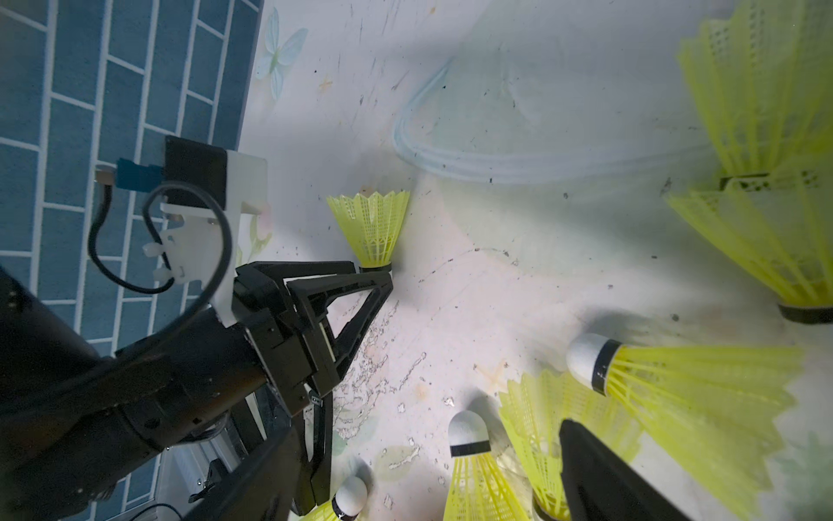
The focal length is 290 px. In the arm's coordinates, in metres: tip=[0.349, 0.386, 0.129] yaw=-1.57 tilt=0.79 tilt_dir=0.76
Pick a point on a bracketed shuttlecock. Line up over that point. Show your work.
Bracketed shuttlecock: at (481, 496)
Where the gripper would land: (522, 365)
Error right in the picture: about -0.017 m
Error up in the picture: about -0.067 m
Picture right, in the arm's axes = (cos(yaw), sin(yaw)) = (cos(-1.57), sin(-1.57)) = (0.001, -1.000)
Picture up, in the arm's axes = (-sin(yaw), cos(yaw)) = (1.000, 0.001)
Move = error right * picture right + error up * picture up = -0.017 * (0.001, -1.000) + (-0.067) * (1.000, 0.001) = (-0.067, 0.017) m
Goal = tip + move = (0.349, 0.386) + (-0.067, 0.017) = (0.282, 0.403) m
Length of the move = sqrt((-0.067)^2 + 0.017^2) = 0.069 m
Lined up before the move (within 0.02 m)? 0.069 >= 0.02, so no
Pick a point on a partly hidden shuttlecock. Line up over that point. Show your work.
Partly hidden shuttlecock: at (368, 218)
Where the gripper would land: (522, 365)
Error right in the picture: about -0.115 m
Error up in the picture: about 0.100 m
Picture right, in the arm's axes = (cos(yaw), sin(yaw)) = (cos(-1.57), sin(-1.57)) = (0.001, -1.000)
Picture up, in the arm's axes = (-sin(yaw), cos(yaw)) = (1.000, 0.001)
Move = error right * picture right + error up * picture up = -0.115 * (0.001, -1.000) + 0.100 * (1.000, 0.001) = (0.100, 0.115) m
Goal = tip + move = (0.349, 0.386) + (0.100, 0.115) = (0.449, 0.501) m
Length of the move = sqrt(0.100^2 + 0.115^2) = 0.152 m
Lined up before the move (within 0.02 m)? 0.152 >= 0.02, so no
